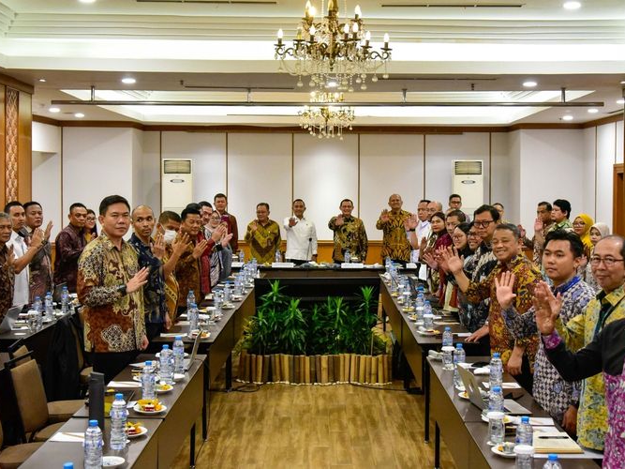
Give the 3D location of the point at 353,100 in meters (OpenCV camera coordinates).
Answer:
(0.70, -2.26, 12.86)

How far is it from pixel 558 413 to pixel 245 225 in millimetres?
11296

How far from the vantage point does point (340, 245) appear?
10894 mm

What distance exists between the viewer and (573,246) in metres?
3.82

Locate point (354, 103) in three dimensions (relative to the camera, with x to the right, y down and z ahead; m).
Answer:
(0.54, -1.67, 9.66)

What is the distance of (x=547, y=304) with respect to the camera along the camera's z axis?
9.81 ft

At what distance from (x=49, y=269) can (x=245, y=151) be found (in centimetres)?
731

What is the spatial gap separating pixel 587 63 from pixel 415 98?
4.86m

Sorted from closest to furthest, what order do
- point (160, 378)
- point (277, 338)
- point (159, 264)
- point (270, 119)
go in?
point (160, 378)
point (159, 264)
point (277, 338)
point (270, 119)

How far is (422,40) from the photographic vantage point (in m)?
8.23

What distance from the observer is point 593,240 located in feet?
26.9

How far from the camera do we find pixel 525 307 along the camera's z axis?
14.0ft

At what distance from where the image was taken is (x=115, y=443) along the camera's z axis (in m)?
3.08

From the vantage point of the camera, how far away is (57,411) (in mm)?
4620

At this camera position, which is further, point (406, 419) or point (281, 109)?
point (281, 109)

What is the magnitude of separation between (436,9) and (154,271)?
4317 mm

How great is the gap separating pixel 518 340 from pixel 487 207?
5.21ft

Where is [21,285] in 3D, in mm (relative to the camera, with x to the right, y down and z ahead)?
(-2677, 469, 7008)

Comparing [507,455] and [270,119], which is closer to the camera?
[507,455]

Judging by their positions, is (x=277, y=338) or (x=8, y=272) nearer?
(x=8, y=272)

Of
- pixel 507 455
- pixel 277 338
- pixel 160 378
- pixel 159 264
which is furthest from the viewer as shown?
pixel 277 338

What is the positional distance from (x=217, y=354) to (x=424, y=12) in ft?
14.1

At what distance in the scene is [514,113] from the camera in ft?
44.6
